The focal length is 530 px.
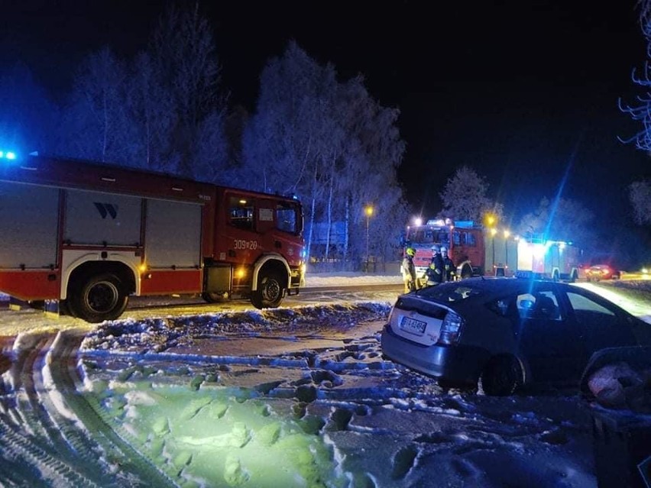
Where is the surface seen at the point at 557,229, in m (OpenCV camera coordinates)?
(29.63, -1.85, 68.25)

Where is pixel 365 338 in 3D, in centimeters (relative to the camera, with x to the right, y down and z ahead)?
(69, 162, 915)

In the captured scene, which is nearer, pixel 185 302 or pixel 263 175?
pixel 185 302

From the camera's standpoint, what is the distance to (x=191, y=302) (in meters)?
14.0

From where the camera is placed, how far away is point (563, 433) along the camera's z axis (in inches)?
191

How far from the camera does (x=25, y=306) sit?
32.4ft

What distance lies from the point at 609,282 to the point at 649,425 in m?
24.2

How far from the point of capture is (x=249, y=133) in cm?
3488

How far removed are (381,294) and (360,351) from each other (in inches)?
404

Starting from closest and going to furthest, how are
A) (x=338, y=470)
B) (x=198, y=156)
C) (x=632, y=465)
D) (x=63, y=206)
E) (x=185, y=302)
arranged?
(x=632, y=465)
(x=338, y=470)
(x=63, y=206)
(x=185, y=302)
(x=198, y=156)

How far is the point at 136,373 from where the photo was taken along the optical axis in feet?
20.7

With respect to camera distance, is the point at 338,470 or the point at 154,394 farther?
the point at 154,394

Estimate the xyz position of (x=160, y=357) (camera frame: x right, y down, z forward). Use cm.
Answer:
(-221, 152, 715)

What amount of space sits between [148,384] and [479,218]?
51.3 metres

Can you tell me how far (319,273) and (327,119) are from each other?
10042 mm

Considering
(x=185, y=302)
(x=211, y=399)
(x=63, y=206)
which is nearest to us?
(x=211, y=399)

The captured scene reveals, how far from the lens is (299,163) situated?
34156 millimetres

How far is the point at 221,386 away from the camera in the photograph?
5945 mm

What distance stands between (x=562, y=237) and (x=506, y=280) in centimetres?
6597

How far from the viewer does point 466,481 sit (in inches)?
151

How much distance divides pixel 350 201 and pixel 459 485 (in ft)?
116

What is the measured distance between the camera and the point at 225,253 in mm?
12406
